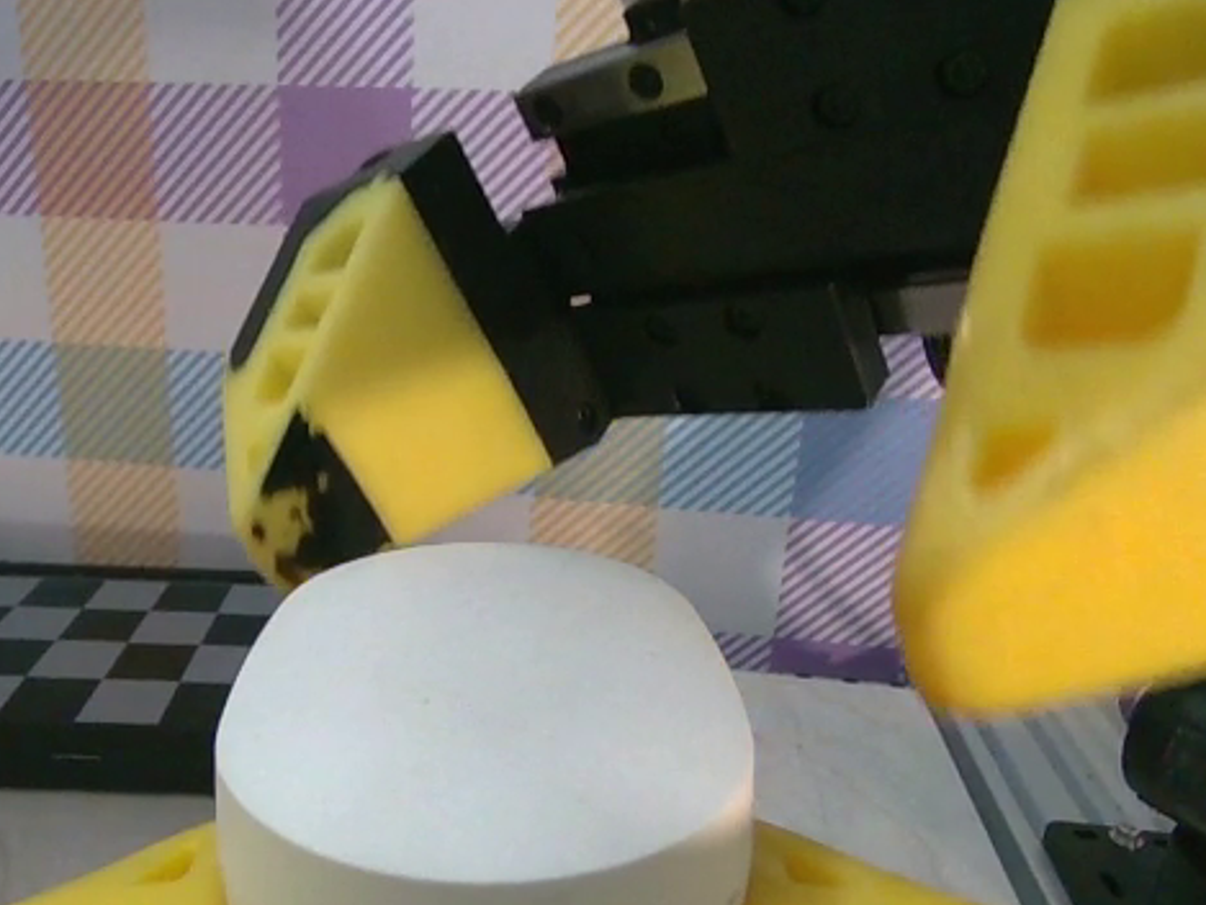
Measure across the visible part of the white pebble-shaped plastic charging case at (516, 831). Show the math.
Real size ≈ 3.5 cm
Opposite edges: (219, 831), (749, 831)
Apparent size = 749 − 219 = 530 px
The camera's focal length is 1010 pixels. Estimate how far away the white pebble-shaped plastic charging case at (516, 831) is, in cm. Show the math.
Distance = focal length × real size / apparent size = 1010 × 3.5 / 530 = 6.7 cm
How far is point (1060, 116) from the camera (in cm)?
8.2
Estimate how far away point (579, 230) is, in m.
0.17
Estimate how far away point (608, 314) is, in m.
0.18
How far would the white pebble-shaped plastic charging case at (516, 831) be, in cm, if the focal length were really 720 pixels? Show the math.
Distance = focal length × real size / apparent size = 720 × 3.5 / 530 = 4.8 cm
